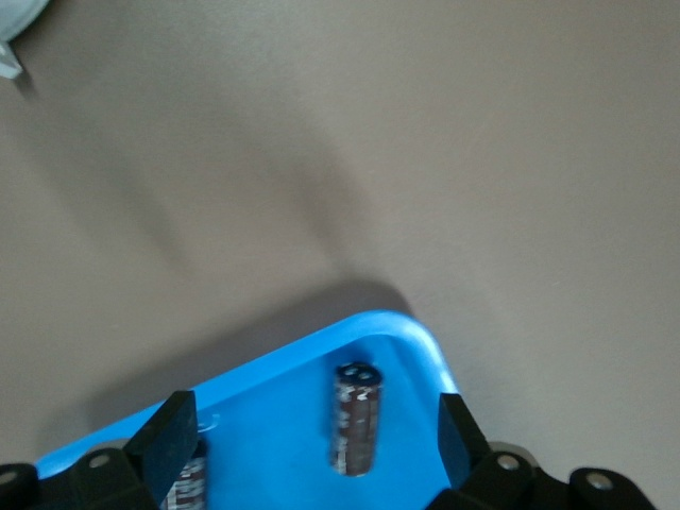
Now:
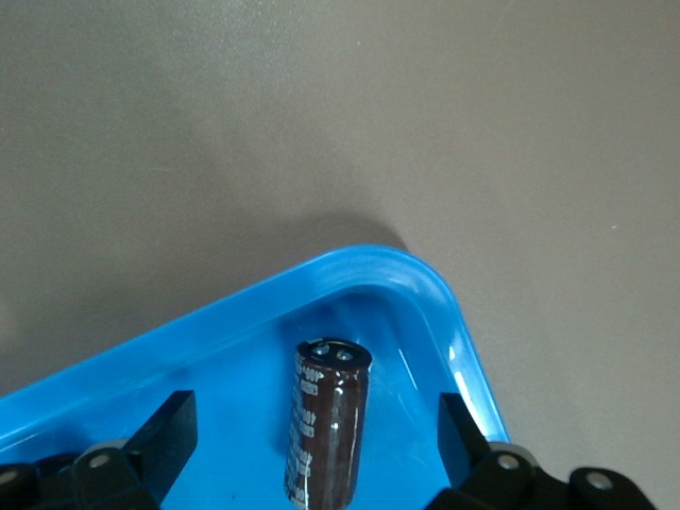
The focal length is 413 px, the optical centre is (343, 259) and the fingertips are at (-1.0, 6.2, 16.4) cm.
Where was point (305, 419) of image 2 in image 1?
[340, 417]
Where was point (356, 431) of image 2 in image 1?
[375, 423]
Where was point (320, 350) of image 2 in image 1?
[350, 371]
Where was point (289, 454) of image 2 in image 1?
[330, 438]
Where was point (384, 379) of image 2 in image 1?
[394, 389]
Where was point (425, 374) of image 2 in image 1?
[422, 388]
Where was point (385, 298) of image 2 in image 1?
[392, 340]
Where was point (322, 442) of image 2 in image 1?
[353, 431]
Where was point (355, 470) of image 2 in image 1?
[375, 447]
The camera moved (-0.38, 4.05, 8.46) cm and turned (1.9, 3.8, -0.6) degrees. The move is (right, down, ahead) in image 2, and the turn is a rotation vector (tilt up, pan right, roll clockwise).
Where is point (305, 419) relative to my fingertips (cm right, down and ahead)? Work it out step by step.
Match in image 1: (340, 417)
Lens distortion: small
Without the rotation = (340, 417) rotated by (-1.9, -3.8, 0.6) degrees = (311, 433)
Shift in y = 433 - 419 = 14 px
Pixels from centre = 433 - 259 = 174 px
Depth = (focal length * move down - pixels from centre * move ahead) / shift = (413 * 4.05 - 174 * 8.46) / 14 = (1672.65 - 1472.04) / 14 = 200.61 / 14 = 14.3 cm
Right of the camera = (x - centre x) * depth / focal length = (305 - 343) * 14.3 / 413 = -1.3 cm
Down from the camera = (y - centre y) * depth / focal length = (419 - 259) * 14.3 / 413 = 5.5 cm
Offset = (right, down, depth) - fingertips = (-1.3, 5.5, 14.3) - (-1.0, 6.2, 16.4) = (-0.3, -0.7, -2.1) cm
Between the fingers? yes
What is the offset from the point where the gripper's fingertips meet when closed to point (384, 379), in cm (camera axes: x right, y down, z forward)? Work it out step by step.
Match in image 1: (394, 389)
Lens distortion: small
Without the rotation = (394, 389) rotated by (-1.9, -3.8, 0.6) degrees = (365, 404)
Shift in y = 404 - 379 = 25 px
Pixels from centre = 404 - 259 = 145 px
Depth = (focal length * move down - pixels from centre * move ahead) / shift = (413 * 4.05 - 145 * 8.46) / 25 = (1672.65 - 1226.7) / 25 = 445.95 / 25 = 17.8 cm
Right of the camera = (x - centre x) * depth / focal length = (384 - 343) * 17.8 / 413 = 1.8 cm
Down from the camera = (y - centre y) * depth / focal length = (379 - 259) * 17.8 / 413 = 5.2 cm
Offset = (right, down, depth) - fingertips = (1.8, 5.2, 17.8) - (-1.0, 6.2, 16.4) = (2.8, -1.0, 1.4) cm
Between the fingers? maybe
